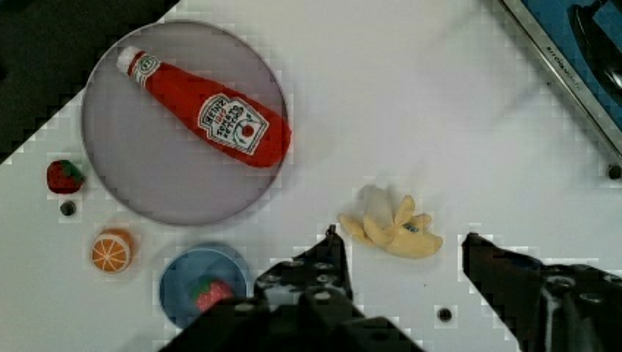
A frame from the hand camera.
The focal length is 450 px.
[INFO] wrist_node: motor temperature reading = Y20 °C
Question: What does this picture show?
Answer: It shows a top-down view of a white table with toy-like food and dishes on it, and a black gripper reaching in from the bottom edge.

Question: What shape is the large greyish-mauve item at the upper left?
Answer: Round, like a disc

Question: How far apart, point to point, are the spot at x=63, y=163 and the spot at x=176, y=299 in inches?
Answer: 8 inches

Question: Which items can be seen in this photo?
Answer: There is a red ketchup bottle on a plate, two strawberries, an orange half, a blue bowl, a yellow banana-like item and black gripper fingers.

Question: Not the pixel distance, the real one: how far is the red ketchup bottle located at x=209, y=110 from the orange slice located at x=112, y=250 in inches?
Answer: 8 inches

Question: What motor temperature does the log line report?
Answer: The log line reports a motor temperature of Y20 °C.

